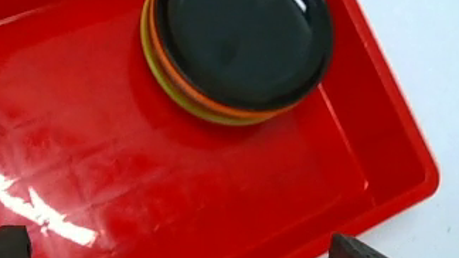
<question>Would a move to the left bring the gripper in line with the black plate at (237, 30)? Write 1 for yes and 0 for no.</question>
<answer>0</answer>
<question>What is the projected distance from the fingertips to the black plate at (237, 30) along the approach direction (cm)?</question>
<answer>28.7 centimetres</answer>
